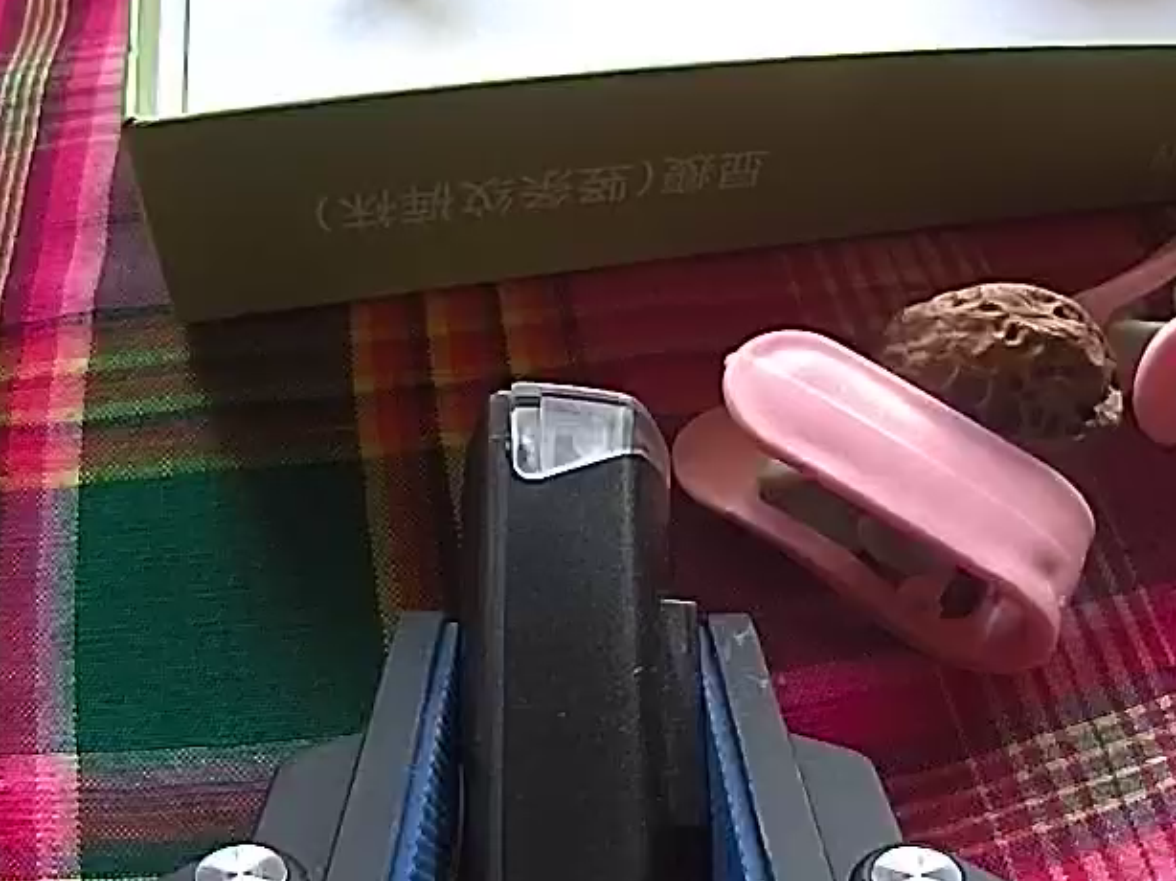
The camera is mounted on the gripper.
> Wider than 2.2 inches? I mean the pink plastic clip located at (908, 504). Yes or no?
No
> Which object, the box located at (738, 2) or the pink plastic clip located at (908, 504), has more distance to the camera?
box
